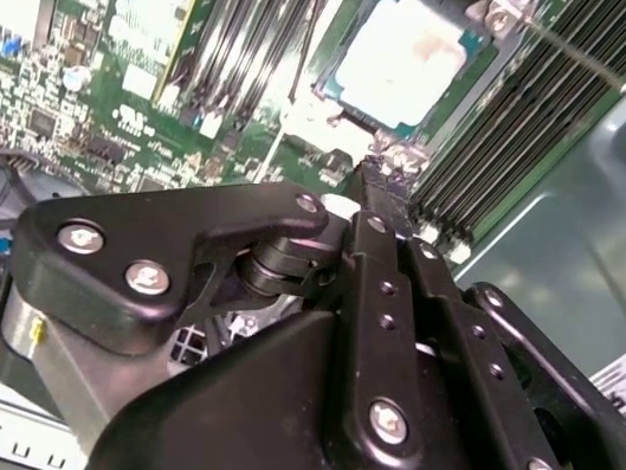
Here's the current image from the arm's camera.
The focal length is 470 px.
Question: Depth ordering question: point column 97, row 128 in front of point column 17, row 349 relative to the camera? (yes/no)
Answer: no

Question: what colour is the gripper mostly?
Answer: black

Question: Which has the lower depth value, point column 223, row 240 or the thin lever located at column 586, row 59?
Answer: point column 223, row 240

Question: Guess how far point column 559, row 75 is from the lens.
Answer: 0.191 m

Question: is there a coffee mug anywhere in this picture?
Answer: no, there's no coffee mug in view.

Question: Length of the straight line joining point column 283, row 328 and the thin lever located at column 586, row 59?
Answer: 0.181 m

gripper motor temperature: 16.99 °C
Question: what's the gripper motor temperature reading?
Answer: 16.99 °C

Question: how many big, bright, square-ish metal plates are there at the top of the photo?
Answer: just one

